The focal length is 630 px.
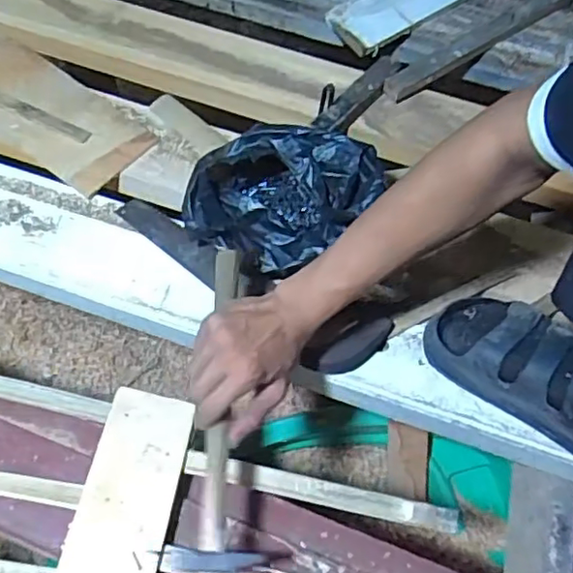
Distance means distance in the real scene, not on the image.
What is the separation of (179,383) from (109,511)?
453 mm

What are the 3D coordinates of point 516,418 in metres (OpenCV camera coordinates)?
(0.235, 0.135, 0.653)

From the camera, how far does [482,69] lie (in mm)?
966

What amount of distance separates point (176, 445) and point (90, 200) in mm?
338

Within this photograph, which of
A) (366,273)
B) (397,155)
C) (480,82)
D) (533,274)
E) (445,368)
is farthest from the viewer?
(480,82)

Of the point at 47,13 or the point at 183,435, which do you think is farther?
the point at 47,13

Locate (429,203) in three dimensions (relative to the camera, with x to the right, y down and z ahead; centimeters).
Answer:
(10.9, -6.4, 48.7)

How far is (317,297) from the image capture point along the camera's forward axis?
548 mm

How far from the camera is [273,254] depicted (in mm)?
680

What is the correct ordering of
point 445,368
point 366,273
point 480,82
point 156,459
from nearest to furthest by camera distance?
point 366,273 → point 156,459 → point 445,368 → point 480,82

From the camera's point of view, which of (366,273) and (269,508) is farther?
(269,508)

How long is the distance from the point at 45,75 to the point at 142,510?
1.927ft

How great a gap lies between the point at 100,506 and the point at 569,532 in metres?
0.472

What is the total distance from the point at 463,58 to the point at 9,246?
681 millimetres

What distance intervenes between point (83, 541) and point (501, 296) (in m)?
0.530

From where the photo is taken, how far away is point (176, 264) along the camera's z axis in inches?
28.07

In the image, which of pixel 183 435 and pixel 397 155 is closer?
pixel 183 435

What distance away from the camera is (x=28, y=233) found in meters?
0.728

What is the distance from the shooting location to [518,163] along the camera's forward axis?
45.7 cm

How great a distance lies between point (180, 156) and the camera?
812 millimetres

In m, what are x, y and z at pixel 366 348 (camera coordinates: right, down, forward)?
(0.083, 0.066, 0.664)

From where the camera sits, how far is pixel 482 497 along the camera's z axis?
966 millimetres

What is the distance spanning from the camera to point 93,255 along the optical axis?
718mm
